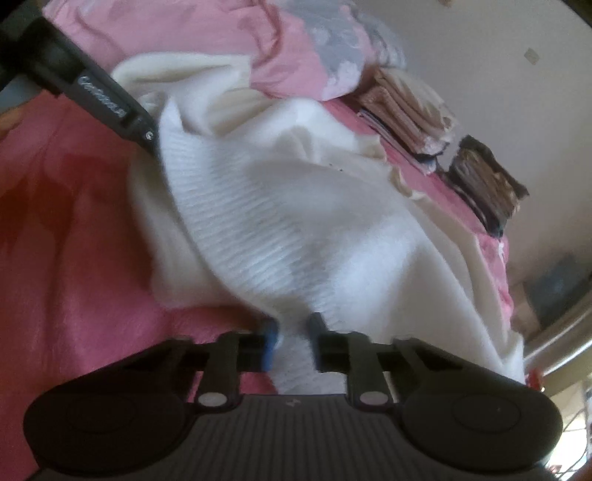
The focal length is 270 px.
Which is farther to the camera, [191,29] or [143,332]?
[191,29]

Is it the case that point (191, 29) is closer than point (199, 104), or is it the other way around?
point (199, 104)

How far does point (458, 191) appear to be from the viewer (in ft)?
2.267

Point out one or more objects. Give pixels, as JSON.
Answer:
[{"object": "sweater", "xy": [281, 207]}]

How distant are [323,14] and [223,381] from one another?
67.3cm

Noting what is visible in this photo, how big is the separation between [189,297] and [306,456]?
0.380 feet

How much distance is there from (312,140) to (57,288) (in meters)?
0.322

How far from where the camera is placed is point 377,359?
0.250 feet

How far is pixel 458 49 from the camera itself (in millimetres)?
1030

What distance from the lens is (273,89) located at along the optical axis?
0.423 meters

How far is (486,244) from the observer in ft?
1.893

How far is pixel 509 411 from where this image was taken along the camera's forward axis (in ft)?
0.140

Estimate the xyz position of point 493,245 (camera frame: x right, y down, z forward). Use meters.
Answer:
(0.515, -0.020, 0.602)

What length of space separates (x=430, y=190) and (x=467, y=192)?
0.654 ft

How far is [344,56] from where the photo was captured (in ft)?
1.632

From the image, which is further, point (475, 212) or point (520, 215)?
point (520, 215)

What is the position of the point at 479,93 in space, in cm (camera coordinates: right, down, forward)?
(98.8, -86.6, 108.3)

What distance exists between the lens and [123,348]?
4.48 inches
